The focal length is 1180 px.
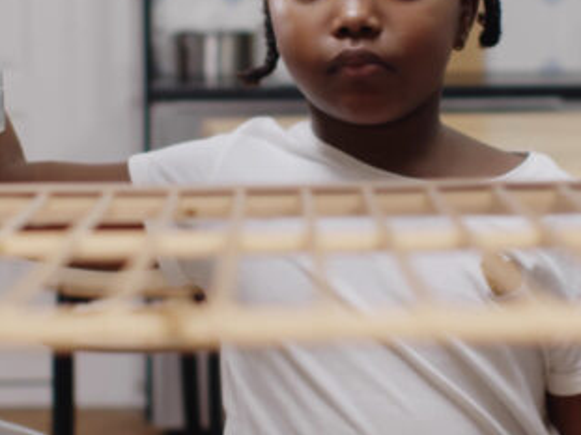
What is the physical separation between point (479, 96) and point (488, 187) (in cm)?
238

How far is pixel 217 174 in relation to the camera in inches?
40.8

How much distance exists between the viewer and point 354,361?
915mm

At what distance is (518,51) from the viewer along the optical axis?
335 cm

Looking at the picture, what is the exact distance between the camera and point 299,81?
2.98 feet

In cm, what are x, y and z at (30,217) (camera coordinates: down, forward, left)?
(0, 47, 10)

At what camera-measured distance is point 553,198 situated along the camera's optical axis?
1.69ft

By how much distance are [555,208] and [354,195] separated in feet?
0.30

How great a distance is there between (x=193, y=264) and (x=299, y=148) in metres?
0.14

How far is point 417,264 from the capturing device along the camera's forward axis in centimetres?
92

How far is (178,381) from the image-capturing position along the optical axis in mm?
2863

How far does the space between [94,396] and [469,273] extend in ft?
7.97

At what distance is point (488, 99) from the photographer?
287cm

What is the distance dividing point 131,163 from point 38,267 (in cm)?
72

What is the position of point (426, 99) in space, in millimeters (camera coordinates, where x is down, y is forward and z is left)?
(-95, 940, -109)

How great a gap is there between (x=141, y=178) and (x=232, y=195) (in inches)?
21.6

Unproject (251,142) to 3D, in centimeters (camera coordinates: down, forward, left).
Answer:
(-7, 104, 3)

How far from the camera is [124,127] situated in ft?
10.4
